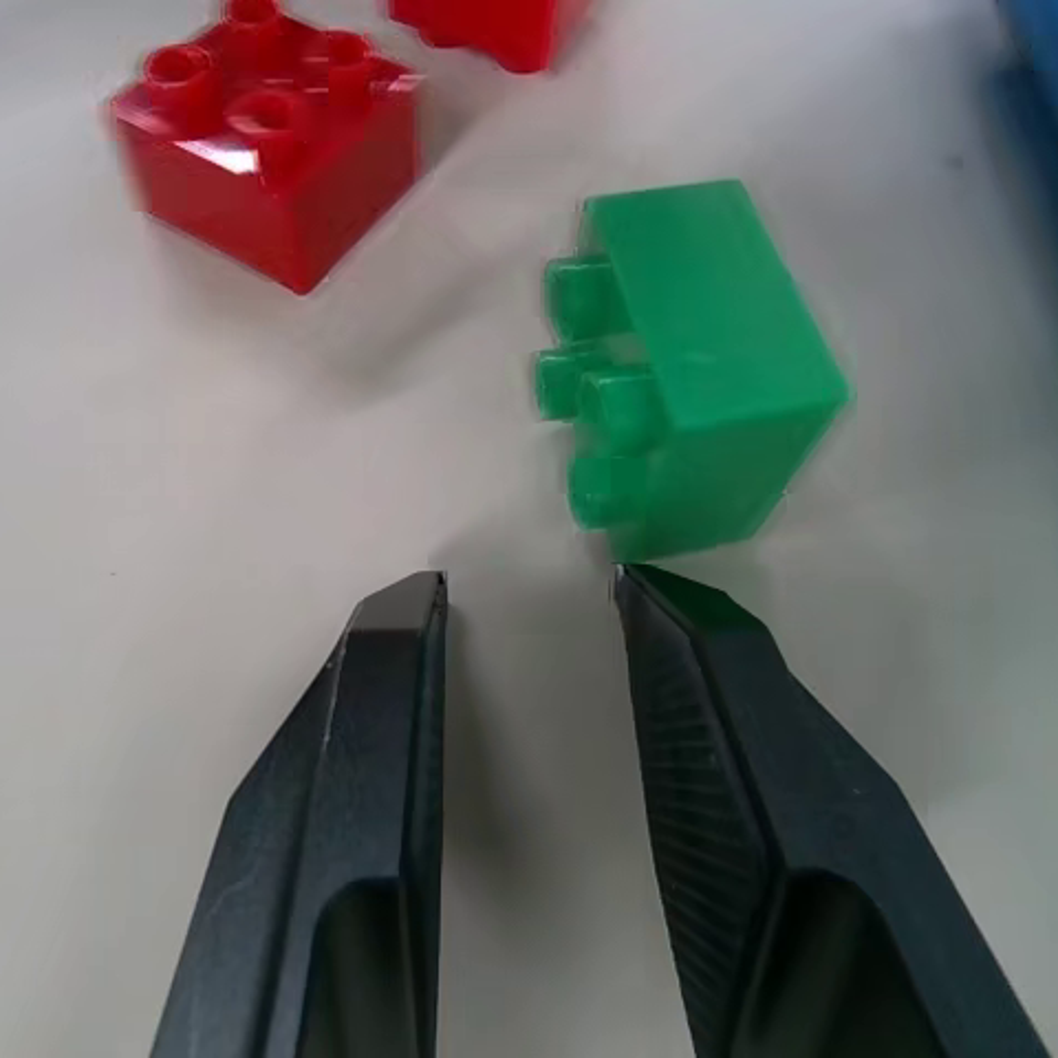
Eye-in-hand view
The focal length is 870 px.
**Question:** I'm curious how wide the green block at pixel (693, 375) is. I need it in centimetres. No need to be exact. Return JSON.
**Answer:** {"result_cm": 3}

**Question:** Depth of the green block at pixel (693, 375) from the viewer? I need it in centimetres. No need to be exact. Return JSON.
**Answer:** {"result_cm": 9}

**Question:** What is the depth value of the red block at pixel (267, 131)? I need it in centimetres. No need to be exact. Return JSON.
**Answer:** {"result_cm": 11}

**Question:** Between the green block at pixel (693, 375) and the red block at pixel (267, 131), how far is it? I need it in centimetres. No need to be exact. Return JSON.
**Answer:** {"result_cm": 6}

